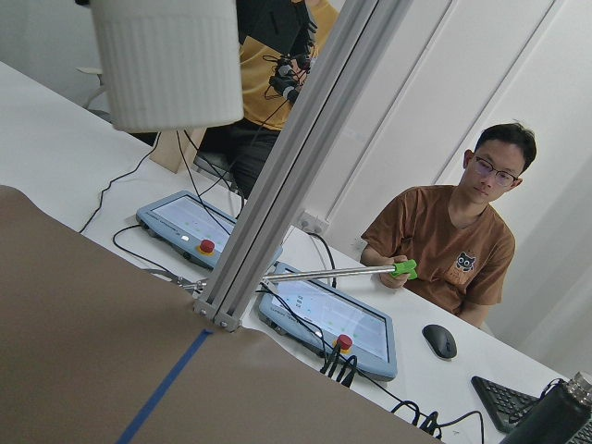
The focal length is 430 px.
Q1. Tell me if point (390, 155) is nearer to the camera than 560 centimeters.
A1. Yes

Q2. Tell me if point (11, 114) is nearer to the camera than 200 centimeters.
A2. Yes

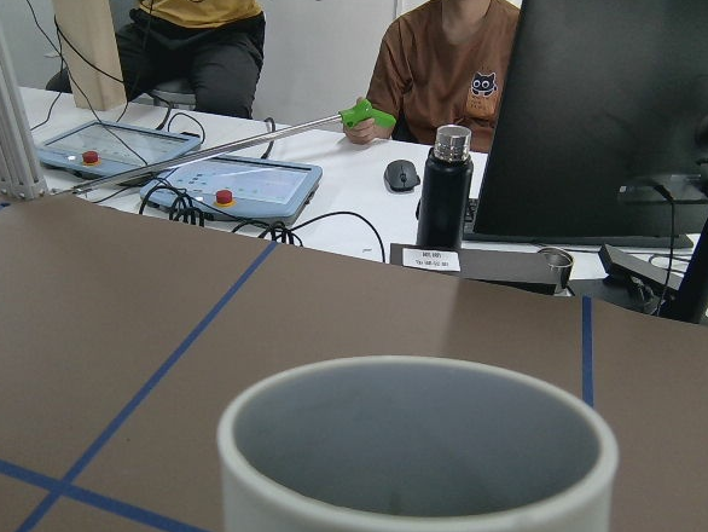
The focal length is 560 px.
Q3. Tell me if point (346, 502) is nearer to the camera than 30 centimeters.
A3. Yes

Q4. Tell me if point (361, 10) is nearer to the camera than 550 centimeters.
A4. Yes

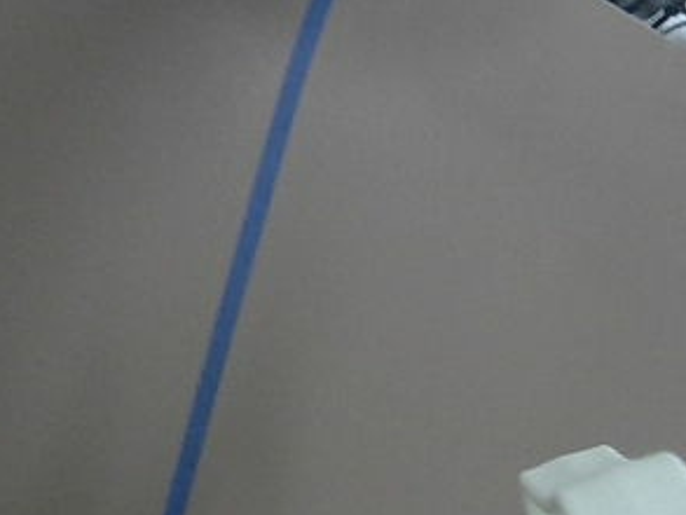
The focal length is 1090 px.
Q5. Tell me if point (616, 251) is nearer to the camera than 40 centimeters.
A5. No

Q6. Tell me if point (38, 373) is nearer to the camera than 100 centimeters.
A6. Yes

